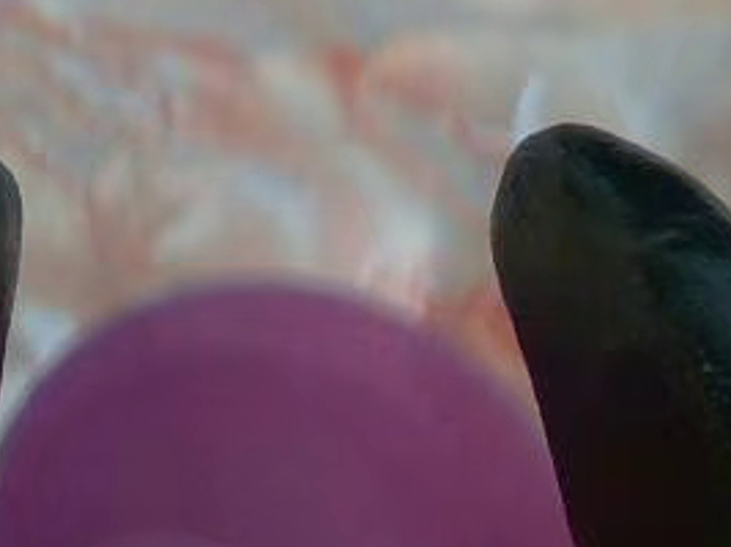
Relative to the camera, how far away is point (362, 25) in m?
0.30

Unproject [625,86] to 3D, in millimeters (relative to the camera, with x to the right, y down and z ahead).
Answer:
(72, -53, 325)

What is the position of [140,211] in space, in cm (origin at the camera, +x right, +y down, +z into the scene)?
(-5.0, -1.3, 24.4)

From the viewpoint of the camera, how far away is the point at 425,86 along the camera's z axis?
0.30 metres

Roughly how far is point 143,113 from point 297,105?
40 mm

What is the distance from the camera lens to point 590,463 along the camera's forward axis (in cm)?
9.1

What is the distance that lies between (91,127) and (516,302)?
167 millimetres

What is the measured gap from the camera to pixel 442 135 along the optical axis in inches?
11.38

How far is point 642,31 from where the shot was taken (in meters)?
0.34

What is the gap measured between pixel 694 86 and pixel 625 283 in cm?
26.9

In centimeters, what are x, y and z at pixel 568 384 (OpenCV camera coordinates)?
(1.6, 0.9, 9.5)

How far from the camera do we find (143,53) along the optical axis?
0.884 feet

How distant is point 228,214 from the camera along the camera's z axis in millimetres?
252

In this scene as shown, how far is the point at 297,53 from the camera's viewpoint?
0.29 m

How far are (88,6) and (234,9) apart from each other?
0.04 m

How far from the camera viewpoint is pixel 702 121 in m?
0.33
